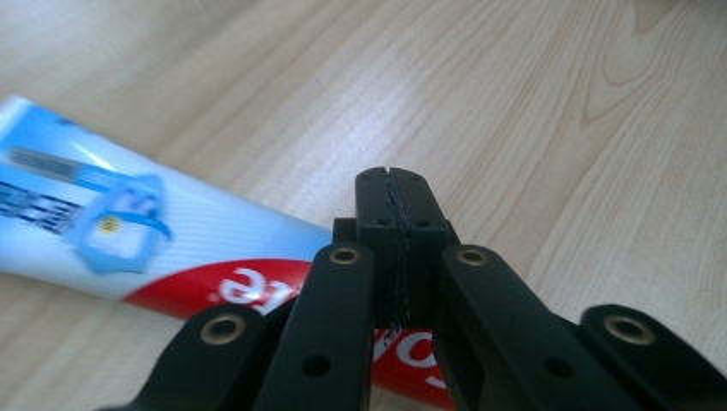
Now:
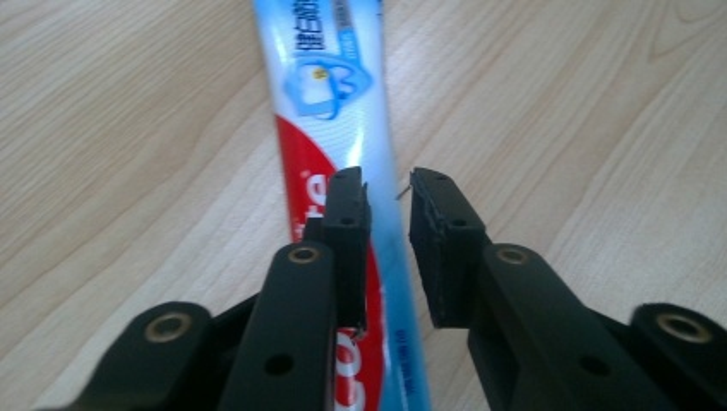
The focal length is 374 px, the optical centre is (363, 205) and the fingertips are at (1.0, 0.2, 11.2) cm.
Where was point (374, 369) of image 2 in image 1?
out of view
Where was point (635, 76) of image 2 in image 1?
[569, 143]
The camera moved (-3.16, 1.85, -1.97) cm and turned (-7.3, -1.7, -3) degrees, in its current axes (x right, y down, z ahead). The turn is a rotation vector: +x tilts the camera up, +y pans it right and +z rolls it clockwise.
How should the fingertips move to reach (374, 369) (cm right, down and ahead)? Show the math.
In image 1: out of view, so can't triangulate
Estimated depth ≈ 11.9 cm
Right of the camera = (x − centre x) × depth ÷ focal length = (374 − 363) × 11.9 ÷ 374 = 0.4 cm
Down from the camera = (y − centre y) × depth ÷ focal length = (369 − 205) × 11.9 ÷ 374 = 5.2 cm
Offset = (right, down, depth) − fingertips = (0.4, 5.2, 11.9) − (1.0, 0.2, 11.2) = (-0.6, 5.0, 0.7) cm
Between the fingers? no
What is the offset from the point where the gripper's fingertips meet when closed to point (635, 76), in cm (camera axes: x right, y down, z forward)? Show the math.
In image 1: (569, 143)
Lens distortion: small
With the camera's turn undone = (569, 143) rotated by (7.3, 1.7, 3) degrees = (594, 103)
Shift in x = 594 − 635 = -41 px
Pixels from centre = 594 − 363 = 231 px
Depth = (focal length × move right − pixels from centre × move ahead) ÷ shift = (374 × (-3.16) − 231 × (-1.97)) ÷ (-41) = (-1181.84 − (-455.07)) ÷ (-41) = -726.77 ÷ (-41) = 17.7 cm
Right of the camera ≈ 13.0 cm
Down from the camera ≈ -6.2 cm
Offset = (right, down, depth) − fingertips = (13.0, -6.2, 17.7) − (1.0, 0.2, 11.2) = (12.0, -6.4, 6.5) cm
Between the fingers? no
